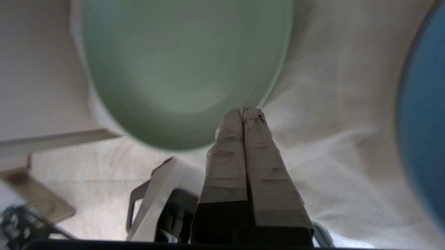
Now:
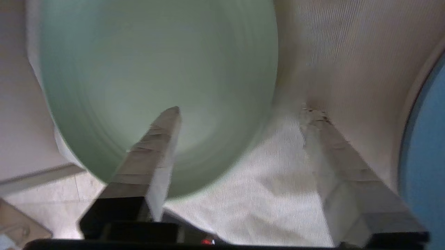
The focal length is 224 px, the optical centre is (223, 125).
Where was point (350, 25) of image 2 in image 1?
out of view
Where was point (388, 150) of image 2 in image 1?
[391, 98]
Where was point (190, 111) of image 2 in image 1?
[213, 73]
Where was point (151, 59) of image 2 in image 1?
[179, 27]
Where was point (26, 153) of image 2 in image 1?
[64, 116]
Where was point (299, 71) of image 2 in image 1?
[313, 30]
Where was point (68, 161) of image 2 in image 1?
[98, 128]
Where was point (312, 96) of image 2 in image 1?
[324, 52]
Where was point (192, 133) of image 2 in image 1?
[214, 93]
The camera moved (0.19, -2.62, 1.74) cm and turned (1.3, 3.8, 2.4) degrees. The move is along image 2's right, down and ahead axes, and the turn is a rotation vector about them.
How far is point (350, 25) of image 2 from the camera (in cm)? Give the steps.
Same point in image 1: out of view, so can't triangulate
Depth ≈ 10.2 cm
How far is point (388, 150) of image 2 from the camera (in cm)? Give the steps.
Same point in image 1: (391, 98)
Lens distortion: small
Without the rotation = (391, 98) rotated by (-1.3, -3.8, -2.4) degrees = (367, 98)
Shift in y = 98 − 150 = -52 px
Pixels from centre = 98 − 125 = -27 px
Depth = (focal length × move down − pixels from centre × move ahead) / shift = (224 × (-2.62) − (-27) × 1.74) / (-52) = (-586.88 − (-46.98)) / (-52) = -539.9 / (-52) = 10.4 cm
